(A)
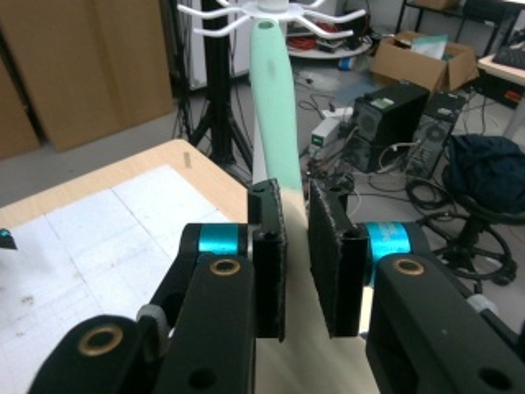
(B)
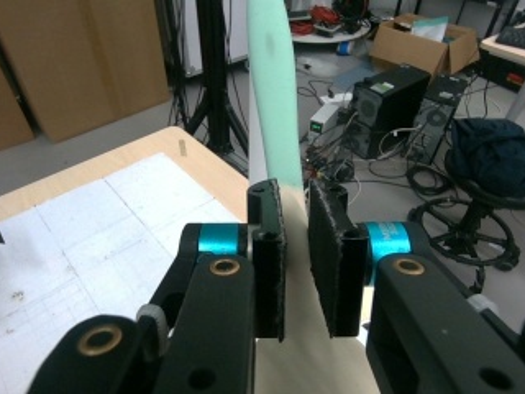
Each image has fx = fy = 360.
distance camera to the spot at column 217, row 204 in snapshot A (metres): 0.7
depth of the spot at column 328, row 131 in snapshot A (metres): 1.9
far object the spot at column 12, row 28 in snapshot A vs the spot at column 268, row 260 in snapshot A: spot at column 12, row 28 in snapshot A
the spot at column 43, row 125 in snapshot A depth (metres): 1.8
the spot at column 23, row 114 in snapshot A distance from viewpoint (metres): 1.8
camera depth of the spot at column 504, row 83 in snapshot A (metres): 2.4
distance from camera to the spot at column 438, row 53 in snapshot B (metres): 2.1
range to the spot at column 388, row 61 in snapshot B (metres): 2.4
